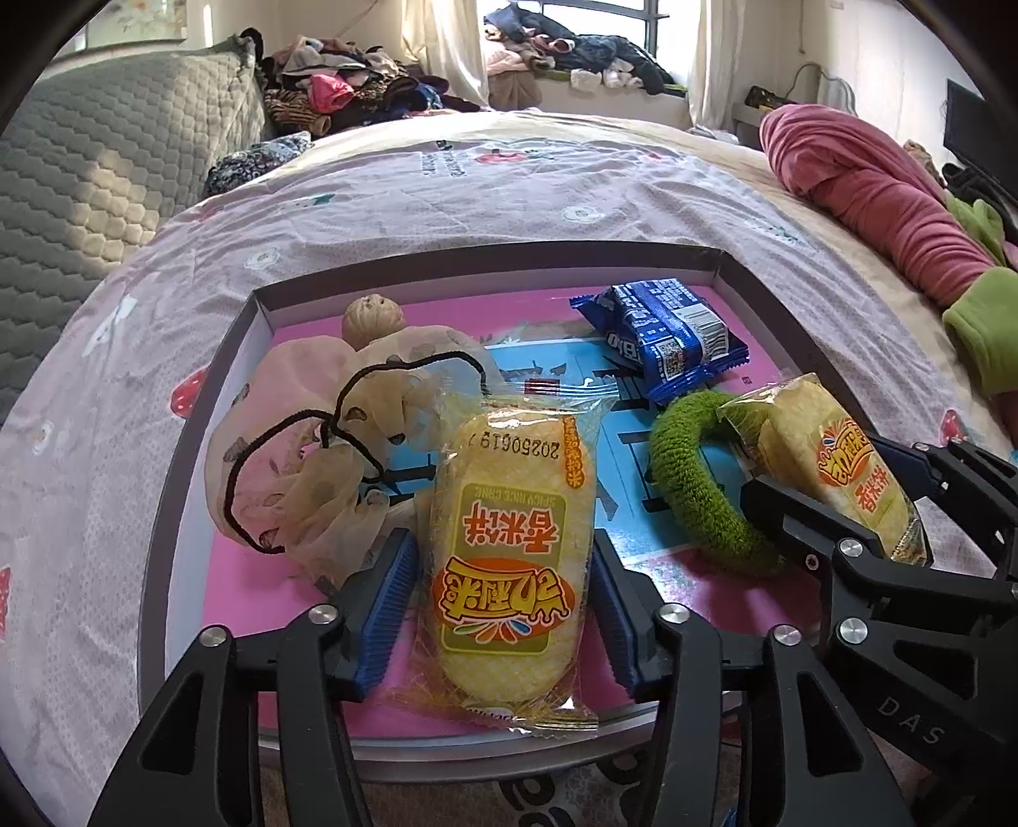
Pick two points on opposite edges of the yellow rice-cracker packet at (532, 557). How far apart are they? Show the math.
Actual size ≈ 4.0 cm
Edges: (430, 551), (588, 561)
Apparent size = √((588 − 430)² + (561 − 551)²) = 158 px
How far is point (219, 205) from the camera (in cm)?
42.2
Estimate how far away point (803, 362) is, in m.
0.17
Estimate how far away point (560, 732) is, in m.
0.08
